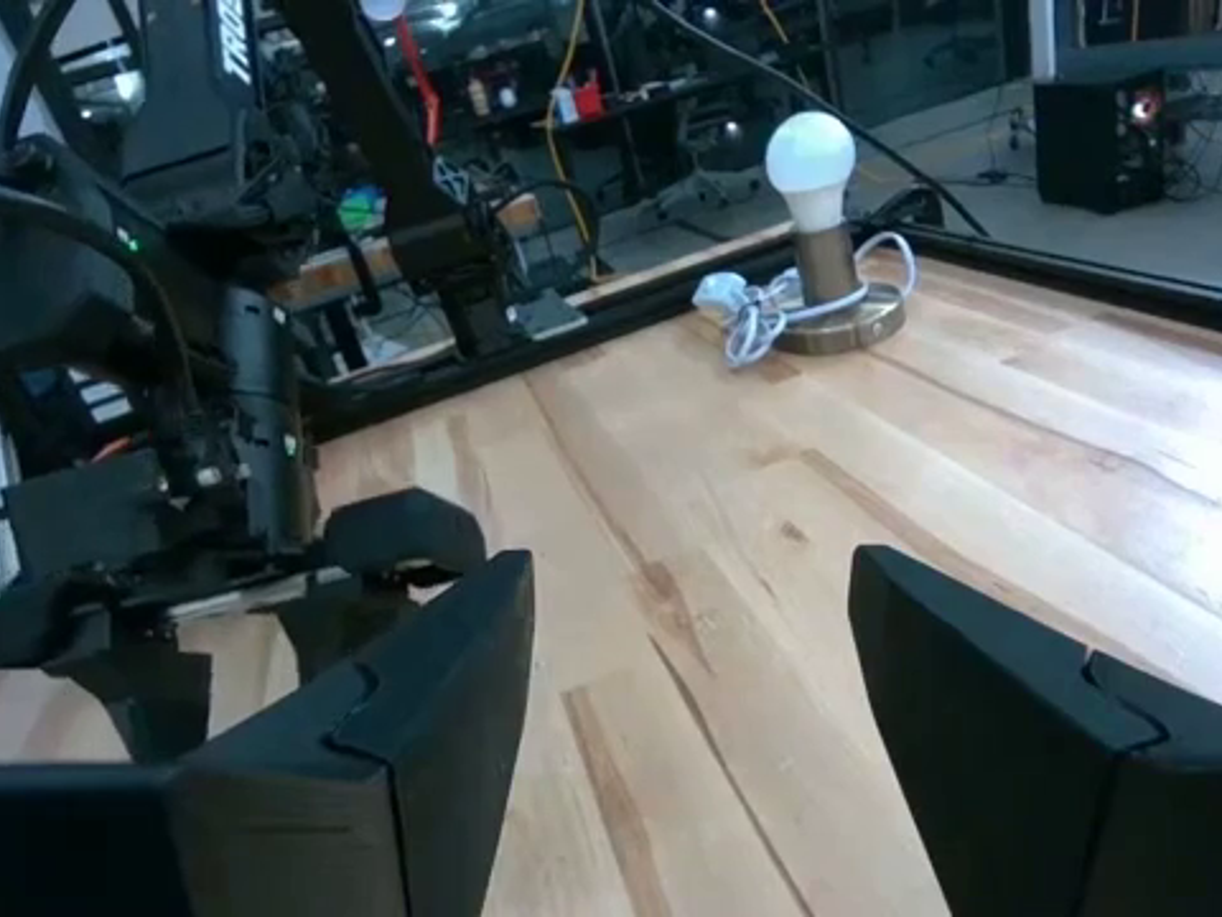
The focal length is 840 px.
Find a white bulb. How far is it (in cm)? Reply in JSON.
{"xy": [808, 149], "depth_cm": 57.5}
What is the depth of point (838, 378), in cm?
53.5
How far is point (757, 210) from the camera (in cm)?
388.7
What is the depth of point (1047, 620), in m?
0.302
